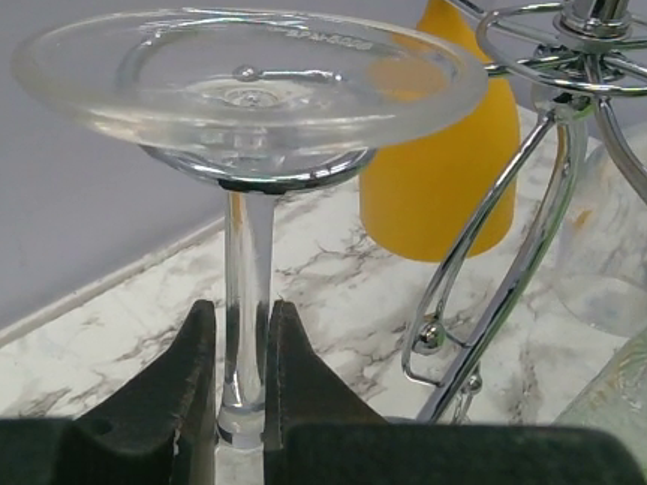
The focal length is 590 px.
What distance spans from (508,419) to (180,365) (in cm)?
39.6

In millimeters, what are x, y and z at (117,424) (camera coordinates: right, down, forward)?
(-27, 24, 74)

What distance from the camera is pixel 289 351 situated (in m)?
0.108

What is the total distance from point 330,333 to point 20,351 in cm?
25.2

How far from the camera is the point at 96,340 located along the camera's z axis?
466mm

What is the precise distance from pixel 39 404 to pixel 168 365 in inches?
14.97

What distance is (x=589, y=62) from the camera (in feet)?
0.527

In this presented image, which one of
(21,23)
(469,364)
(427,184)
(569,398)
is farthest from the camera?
(569,398)

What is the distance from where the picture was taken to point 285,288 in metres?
0.526

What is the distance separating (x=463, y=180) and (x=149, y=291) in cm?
33.0

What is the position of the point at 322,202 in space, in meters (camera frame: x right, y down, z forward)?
(-0.002, -0.042, 0.624)

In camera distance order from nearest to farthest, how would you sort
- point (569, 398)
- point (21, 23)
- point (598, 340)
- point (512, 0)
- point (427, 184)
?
point (427, 184)
point (21, 23)
point (569, 398)
point (598, 340)
point (512, 0)

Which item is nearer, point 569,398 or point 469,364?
point 469,364

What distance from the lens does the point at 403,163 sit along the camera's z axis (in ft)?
0.925

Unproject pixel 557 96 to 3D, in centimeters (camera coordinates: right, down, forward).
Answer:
(6.6, -4.1, 17.0)

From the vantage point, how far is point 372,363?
473 mm

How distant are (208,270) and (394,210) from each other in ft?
0.918

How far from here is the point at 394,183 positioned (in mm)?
291

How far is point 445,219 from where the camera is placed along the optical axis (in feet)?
0.948

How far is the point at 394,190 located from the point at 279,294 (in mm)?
250

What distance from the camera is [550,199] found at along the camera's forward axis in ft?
0.764

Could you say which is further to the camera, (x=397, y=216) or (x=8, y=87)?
(x=8, y=87)

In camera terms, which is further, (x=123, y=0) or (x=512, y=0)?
(x=512, y=0)
